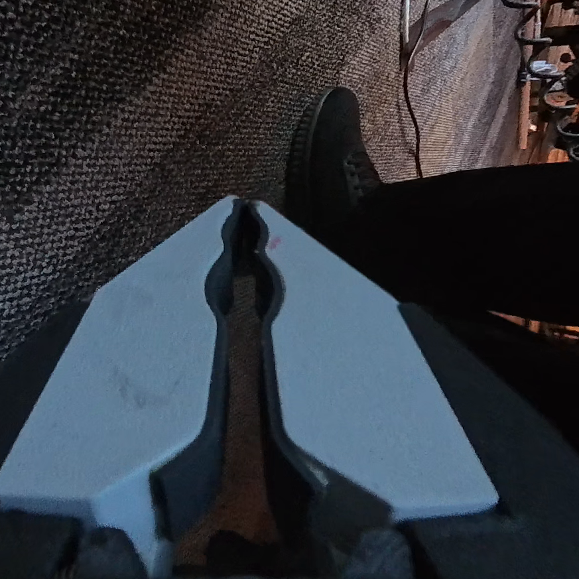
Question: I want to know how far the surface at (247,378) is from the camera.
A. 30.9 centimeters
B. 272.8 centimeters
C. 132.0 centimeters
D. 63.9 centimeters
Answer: D

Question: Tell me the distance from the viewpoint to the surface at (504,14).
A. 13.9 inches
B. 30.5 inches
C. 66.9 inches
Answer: C

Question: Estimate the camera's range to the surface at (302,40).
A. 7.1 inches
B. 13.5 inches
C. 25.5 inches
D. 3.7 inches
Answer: C

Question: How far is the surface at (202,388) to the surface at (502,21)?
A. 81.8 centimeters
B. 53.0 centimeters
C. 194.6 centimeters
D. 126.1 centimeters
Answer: C

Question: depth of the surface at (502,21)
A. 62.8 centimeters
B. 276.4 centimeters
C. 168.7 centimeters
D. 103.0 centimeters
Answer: C

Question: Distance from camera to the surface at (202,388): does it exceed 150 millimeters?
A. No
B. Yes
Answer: A

